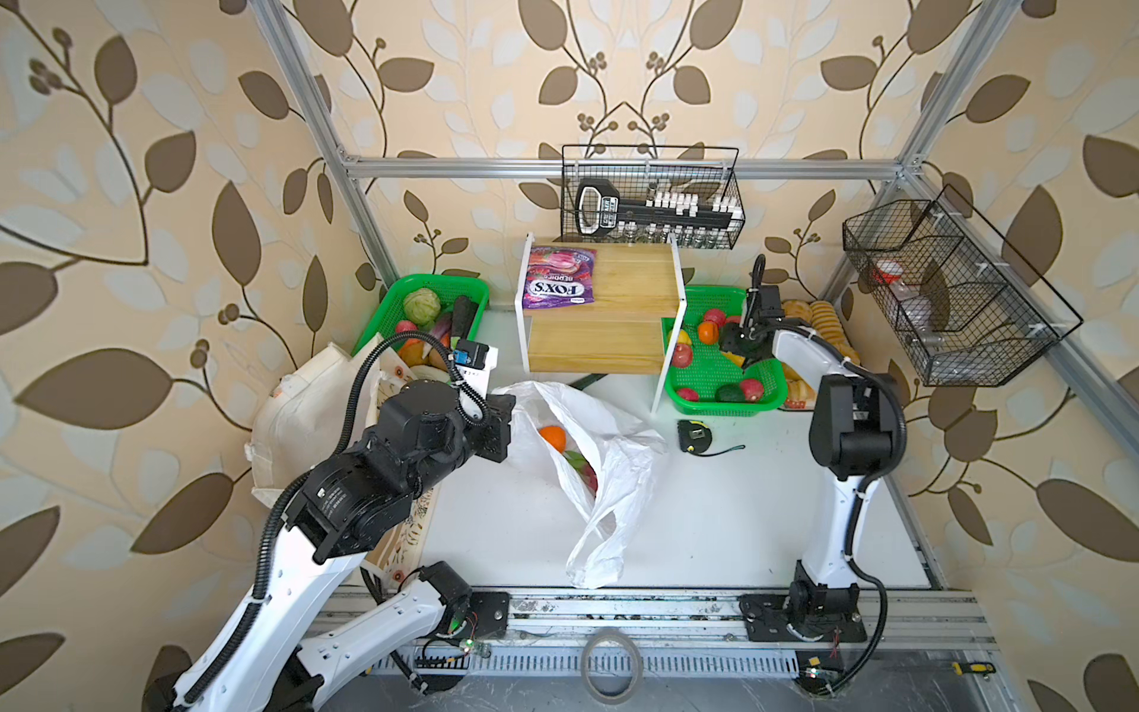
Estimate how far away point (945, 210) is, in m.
0.805
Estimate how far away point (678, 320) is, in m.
0.765
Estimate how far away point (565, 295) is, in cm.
76.0
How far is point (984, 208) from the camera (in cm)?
75.5
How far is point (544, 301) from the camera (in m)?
0.759
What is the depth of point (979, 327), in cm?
72.8
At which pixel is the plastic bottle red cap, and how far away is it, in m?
(889, 273), 0.819 m
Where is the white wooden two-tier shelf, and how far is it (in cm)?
(579, 308), 76.8 cm
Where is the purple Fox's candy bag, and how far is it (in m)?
(554, 275), 0.788 m
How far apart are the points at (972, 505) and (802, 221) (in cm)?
67.0
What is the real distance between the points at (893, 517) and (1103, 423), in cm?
39.5
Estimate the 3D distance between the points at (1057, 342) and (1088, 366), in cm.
4.4
